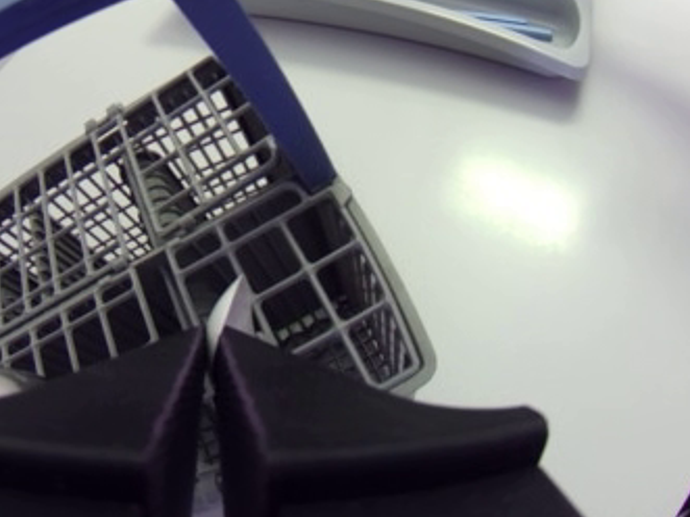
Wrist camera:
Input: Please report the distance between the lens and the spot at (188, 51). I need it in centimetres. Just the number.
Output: 36.2
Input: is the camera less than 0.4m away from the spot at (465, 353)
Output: yes
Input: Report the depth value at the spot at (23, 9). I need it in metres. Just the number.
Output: 0.056
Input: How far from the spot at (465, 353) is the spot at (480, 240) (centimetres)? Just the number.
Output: 6.2
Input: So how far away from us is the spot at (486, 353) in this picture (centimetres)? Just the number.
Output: 23.1
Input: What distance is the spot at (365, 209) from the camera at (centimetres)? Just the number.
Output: 27.4
